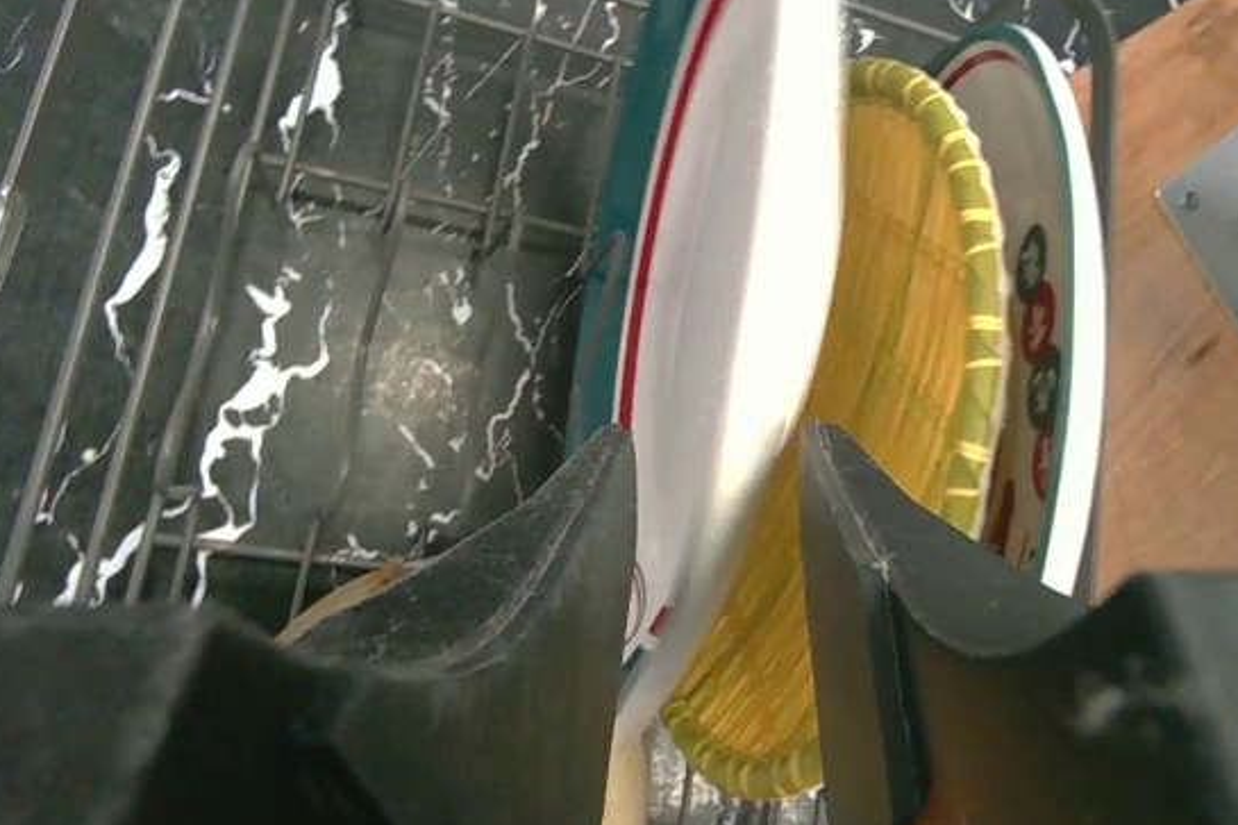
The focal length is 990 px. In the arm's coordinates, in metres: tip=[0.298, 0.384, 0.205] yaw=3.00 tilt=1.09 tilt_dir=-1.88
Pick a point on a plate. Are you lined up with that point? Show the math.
Plate: pixel (1000, 73)
Going straight down, the gripper lands at: (705, 445)
Gap right in the picture ≈ 0.070 m
Gap up in the picture ≈ 0.079 m
Picture right, in the arm's axes = (cos(yaw), sin(yaw)) = (cos(3.00), sin(3.00)) = (-0.990, 0.141)
Picture up, in the arm's axes = (-sin(yaw), cos(yaw)) = (-0.141, -0.990)
Move = gap right · picture right + gap up · picture up = 0.070 · (-0.990, 0.141) + 0.079 · (-0.141, -0.990) = (-0.080, -0.068) m
Goal = tip + move = (0.298, 0.384) + (-0.080, -0.068) = (0.218, 0.316) m
Distance to move = √((-0.080)² + (-0.068)²) = 0.105 m
Lined up (within 0.02 m)? 0.105 ≥ 0.02, so no
